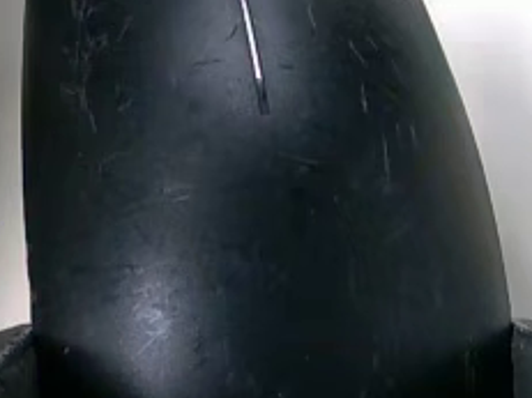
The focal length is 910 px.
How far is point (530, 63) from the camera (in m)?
0.185
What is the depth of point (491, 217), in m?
0.118
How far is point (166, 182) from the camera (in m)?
0.101
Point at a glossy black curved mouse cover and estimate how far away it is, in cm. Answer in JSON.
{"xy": [268, 281], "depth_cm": 9.5}
